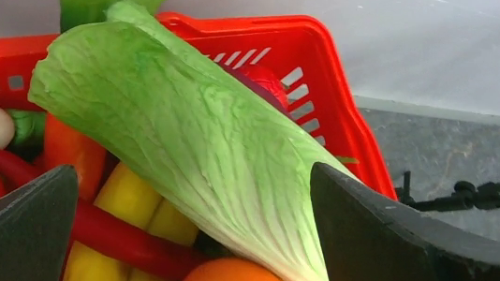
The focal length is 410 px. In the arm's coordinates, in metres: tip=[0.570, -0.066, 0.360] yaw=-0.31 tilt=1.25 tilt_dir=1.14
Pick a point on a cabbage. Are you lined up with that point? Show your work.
Cabbage: pixel (197, 128)
Where the gripper would land if it went straight down: (131, 207)
Error right in the image ≈ 0.016 m
Error up in the image ≈ 0.029 m
Image right, in the arm's axes = (cos(yaw), sin(yaw)) = (cos(-0.31), sin(-0.31)) = (0.952, -0.305)
Image up, in the arm's axes = (-sin(yaw), cos(yaw)) = (0.305, 0.952)
Move = error right × image right + error up × image up = 0.016 × (0.952, -0.305) + 0.029 × (0.305, 0.952) = (0.024, 0.023) m
Target = tip + move = (0.570, -0.066) + (0.024, 0.023) = (0.594, -0.043) m
Distance to move = √(0.024² + 0.023²) = 0.033 m
Lined up (within 0.02 m)? 0.033 ≥ 0.02, so no
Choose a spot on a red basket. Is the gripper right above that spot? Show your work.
Red basket: pixel (317, 63)
Where the gripper would land if it went straight down: (131, 207)
Error right in the image ≈ 0.150 m
Error up in the image ≈ 0.124 m
Image right, in the arm's axes = (cos(yaw), sin(yaw)) = (cos(-0.31), sin(-0.31)) = (0.952, -0.305)
Image up, in the arm's axes = (-sin(yaw), cos(yaw)) = (0.305, 0.952)
Move = error right × image right + error up × image up = 0.150 × (0.952, -0.305) + 0.124 × (0.305, 0.952) = (0.181, 0.072) m
Target = tip + move = (0.570, -0.066) + (0.181, 0.072) = (0.751, 0.006) m
Distance to move = √(0.181² + 0.072²) = 0.195 m
Lined up (within 0.02 m)? 0.195 ≥ 0.02, so no
